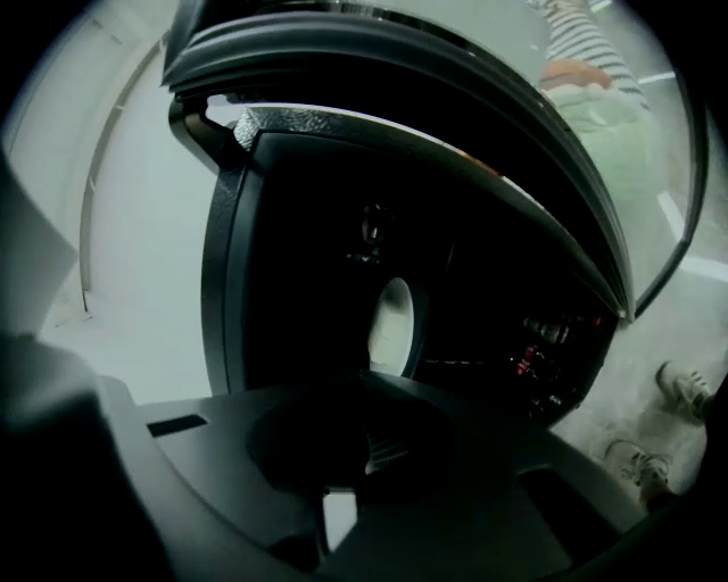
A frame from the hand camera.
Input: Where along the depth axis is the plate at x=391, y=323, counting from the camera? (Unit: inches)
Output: 8 in
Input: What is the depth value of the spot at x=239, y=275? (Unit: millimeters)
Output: 81 mm
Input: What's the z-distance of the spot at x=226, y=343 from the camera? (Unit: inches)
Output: 3 in
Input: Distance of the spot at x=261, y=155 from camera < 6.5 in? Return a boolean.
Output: True
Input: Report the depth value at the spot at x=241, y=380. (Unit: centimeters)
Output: 10 cm
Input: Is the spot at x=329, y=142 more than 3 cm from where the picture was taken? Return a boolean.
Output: True
